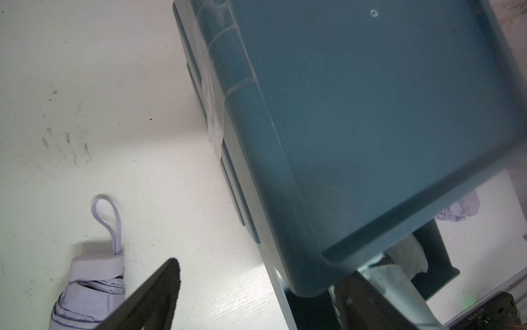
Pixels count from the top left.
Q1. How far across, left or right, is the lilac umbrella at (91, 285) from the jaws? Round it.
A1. Left 20cm

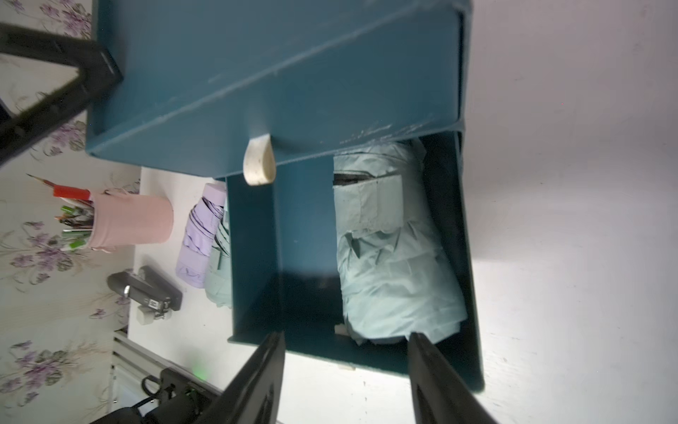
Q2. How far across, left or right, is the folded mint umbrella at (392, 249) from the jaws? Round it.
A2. Right 3cm

